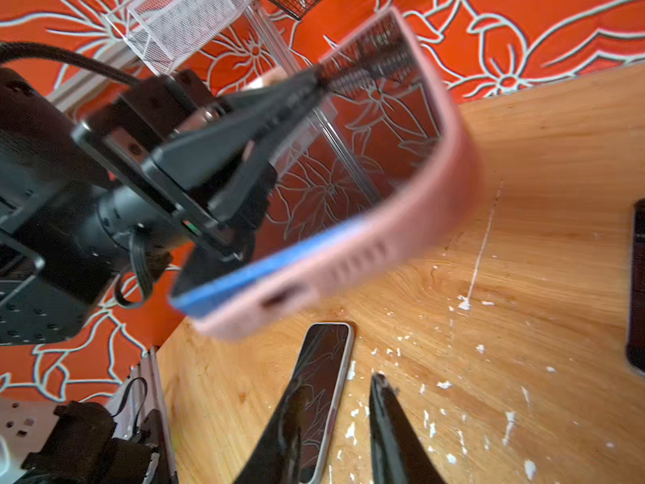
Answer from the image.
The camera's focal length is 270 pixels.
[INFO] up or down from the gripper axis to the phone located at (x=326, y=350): down
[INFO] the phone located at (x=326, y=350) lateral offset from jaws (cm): left 1.1
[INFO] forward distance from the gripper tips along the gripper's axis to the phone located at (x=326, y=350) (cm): 17.2
